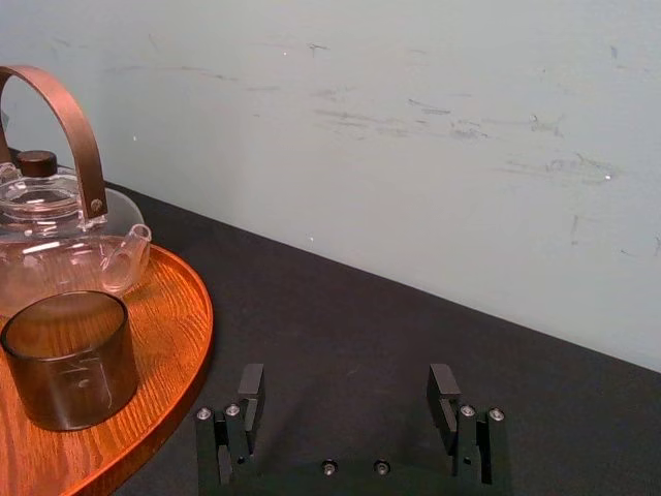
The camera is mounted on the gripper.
Question: what is the distance from camera to the surface at (x=215, y=224) minus the distance to the surface at (x=287, y=75)
(Unit: inches) Answer in JSON.
Answer: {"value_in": 4.2}

Question: Next: the surface at (x=522, y=26) or the surface at (x=215, y=130), which is closer to the camera? Answer in JSON.
Answer: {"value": "surface at (x=522, y=26)"}

Question: How far would I have to move to get from the surface at (x=588, y=178) to the surface at (x=522, y=26) in a straight line (inches)? Answer in JSON.
Answer: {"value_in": 5.3}

Question: Tell me the distance from the viewpoint to the surface at (x=588, y=178). (Unit: inches) Answer in JSON.
Answer: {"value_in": 13.2}

